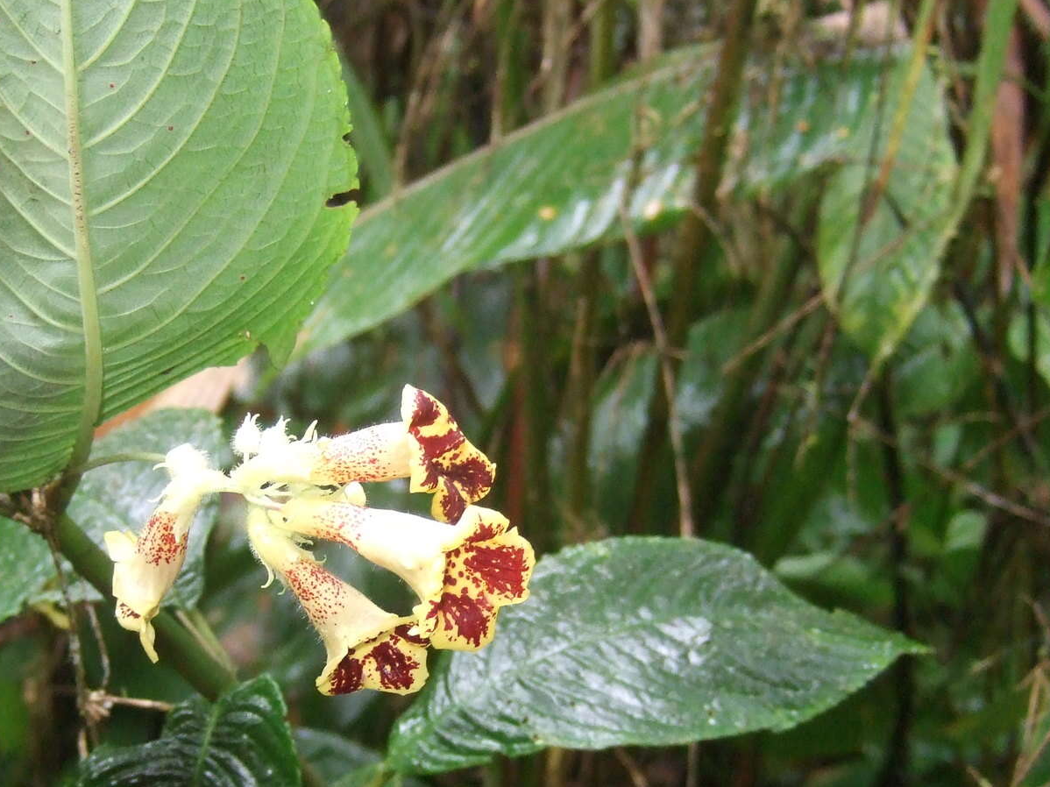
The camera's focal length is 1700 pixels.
- 8.9cm wide hole, the flower cluster pass or not
True or false?
= True.
- Give an estimate of the overall length of the flower tube seen at (430, 562). I need it in centimeters. Number only.
= 3.8
- Let's figure out how wide the flower tube seen at (430, 562) is. I need it in centimeters. Number only.
= 2.0
- What's the biggest dimension of the small young leaf seen at (641, 657)? I need it in centimeters. Number only.
= 9.7
